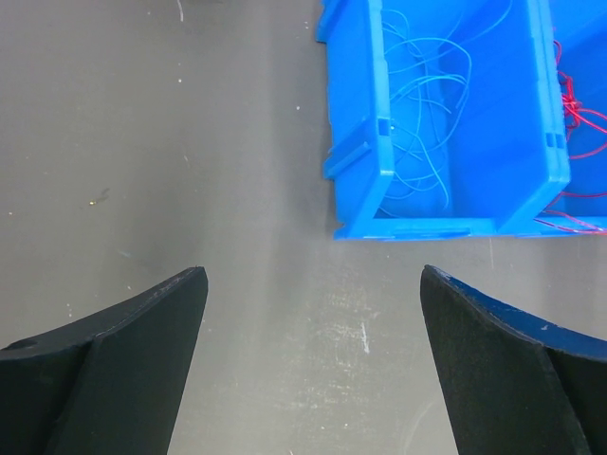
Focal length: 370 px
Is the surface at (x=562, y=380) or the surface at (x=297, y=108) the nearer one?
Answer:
the surface at (x=562, y=380)
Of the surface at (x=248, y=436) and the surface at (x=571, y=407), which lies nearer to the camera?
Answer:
the surface at (x=571, y=407)
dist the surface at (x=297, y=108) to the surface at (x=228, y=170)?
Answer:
around 3.5 inches
